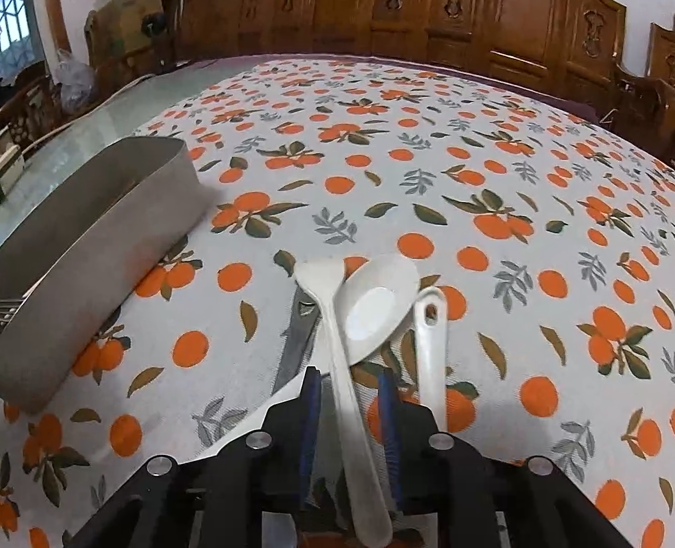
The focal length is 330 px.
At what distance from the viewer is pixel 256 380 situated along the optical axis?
0.138 m

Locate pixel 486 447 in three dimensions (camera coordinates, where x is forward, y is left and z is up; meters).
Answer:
(0.110, -0.061, -0.070)

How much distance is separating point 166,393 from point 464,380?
140 millimetres

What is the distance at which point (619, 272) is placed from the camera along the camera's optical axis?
166 mm

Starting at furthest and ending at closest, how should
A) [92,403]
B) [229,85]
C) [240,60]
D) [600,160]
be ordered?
[240,60] > [229,85] > [600,160] > [92,403]

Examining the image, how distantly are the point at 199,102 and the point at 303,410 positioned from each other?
504 mm

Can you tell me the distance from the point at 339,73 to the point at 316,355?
490mm

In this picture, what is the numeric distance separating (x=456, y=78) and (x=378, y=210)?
0.410 m

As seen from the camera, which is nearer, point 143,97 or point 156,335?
point 156,335

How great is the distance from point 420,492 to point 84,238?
187 mm

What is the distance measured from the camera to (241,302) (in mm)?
168

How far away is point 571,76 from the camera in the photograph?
0.709m

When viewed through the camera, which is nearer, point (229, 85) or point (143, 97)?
point (229, 85)

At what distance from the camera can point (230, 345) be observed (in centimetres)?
15.1

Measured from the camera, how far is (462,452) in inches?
2.67

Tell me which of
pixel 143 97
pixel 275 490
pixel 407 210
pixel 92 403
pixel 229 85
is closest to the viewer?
pixel 275 490

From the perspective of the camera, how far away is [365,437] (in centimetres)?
11.1

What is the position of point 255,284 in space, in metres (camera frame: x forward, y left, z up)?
(0.175, 0.045, -0.006)

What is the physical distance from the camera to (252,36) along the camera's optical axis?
1.219m

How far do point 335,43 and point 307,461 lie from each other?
139.4 cm

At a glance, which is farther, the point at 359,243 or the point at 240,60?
the point at 240,60

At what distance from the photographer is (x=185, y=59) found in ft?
4.799

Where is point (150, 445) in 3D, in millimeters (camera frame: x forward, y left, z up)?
(117, 87, -76)
